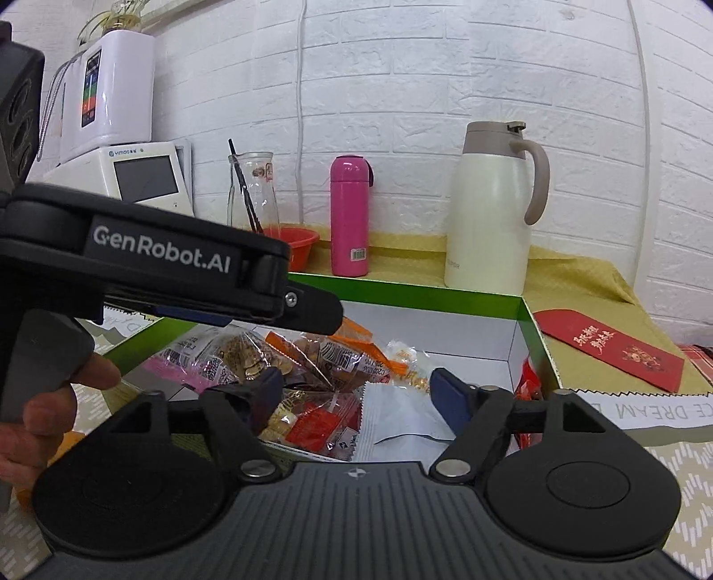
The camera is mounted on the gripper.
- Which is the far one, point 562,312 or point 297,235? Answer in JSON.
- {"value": "point 297,235"}
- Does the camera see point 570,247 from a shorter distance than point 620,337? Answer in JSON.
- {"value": false}
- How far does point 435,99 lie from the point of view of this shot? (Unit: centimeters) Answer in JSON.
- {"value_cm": 51.0}
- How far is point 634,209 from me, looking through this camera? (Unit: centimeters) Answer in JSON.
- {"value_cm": 44.7}
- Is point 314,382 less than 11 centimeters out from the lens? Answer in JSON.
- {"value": false}
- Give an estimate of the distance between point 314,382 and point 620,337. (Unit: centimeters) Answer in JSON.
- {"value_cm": 39.6}
